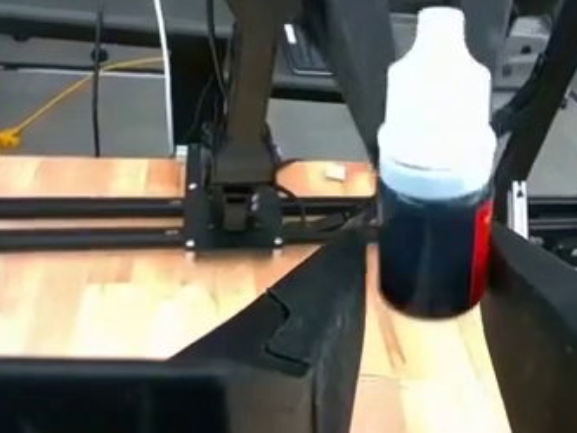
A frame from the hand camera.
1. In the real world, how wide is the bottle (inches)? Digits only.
0.7
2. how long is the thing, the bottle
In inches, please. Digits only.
2.1
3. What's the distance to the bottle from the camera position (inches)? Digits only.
3.5
